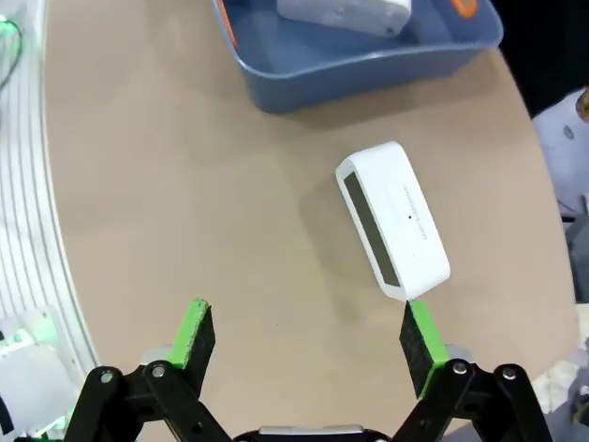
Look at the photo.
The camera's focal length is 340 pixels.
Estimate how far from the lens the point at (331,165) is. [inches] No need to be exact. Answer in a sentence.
The camera is separated from the point at (331,165) by 13 inches.
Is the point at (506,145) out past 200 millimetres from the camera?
Yes
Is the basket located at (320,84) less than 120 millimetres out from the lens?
No
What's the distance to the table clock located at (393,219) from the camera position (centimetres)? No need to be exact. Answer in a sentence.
The table clock located at (393,219) is at a depth of 27 centimetres.
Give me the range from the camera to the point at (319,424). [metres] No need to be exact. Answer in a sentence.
Looking through the camera, the point at (319,424) is about 0.32 metres away.
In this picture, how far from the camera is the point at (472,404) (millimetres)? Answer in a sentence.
The estimated depth of the point at (472,404) from the camera is 84 millimetres.
